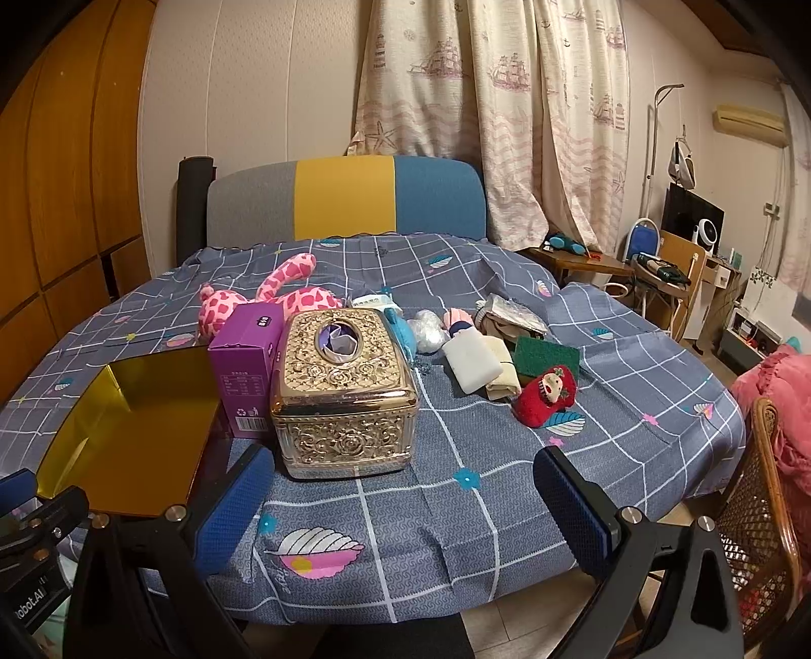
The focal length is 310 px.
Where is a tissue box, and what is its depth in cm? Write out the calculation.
Pixel: (344, 390)
Edges: (270, 397), (416, 389)
Size in the image = sqrt((416 - 270)^2 + (397 - 389)^2) = 146 px
Physical size ≈ 11.6 cm
Depth = focal length * physical size / size in the image = 310 * 11.6 / 146 = 24.6 cm
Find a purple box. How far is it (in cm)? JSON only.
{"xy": [246, 365], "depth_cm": 26.6}
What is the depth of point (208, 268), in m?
0.843
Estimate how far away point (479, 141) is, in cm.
105.7
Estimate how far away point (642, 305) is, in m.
1.492
